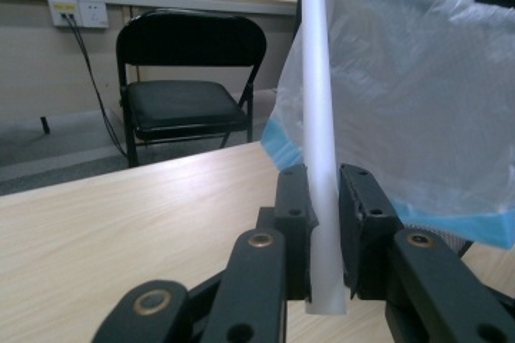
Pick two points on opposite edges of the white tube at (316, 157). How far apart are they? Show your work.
Actual size ≈ 1.2 cm
Endpoints: (303, 157), (333, 157)
Apparent size = 333 - 303 = 30 px
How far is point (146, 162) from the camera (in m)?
1.492
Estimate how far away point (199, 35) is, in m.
0.887
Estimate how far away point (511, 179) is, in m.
0.179
